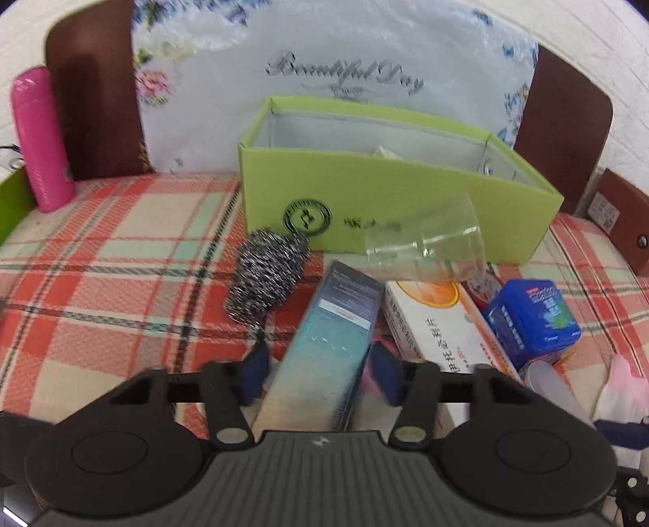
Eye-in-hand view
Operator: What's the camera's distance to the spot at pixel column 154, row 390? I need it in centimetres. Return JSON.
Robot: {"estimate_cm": 7.5}
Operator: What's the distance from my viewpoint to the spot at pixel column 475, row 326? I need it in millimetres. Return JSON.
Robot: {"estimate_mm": 178}
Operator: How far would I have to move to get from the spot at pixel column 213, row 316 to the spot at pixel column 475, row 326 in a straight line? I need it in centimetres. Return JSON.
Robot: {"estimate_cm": 17.5}
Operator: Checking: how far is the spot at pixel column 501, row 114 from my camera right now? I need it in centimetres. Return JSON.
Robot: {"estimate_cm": 29.5}
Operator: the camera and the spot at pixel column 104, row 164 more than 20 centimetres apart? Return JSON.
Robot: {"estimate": true}
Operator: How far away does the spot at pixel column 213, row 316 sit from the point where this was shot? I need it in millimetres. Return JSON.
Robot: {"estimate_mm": 194}
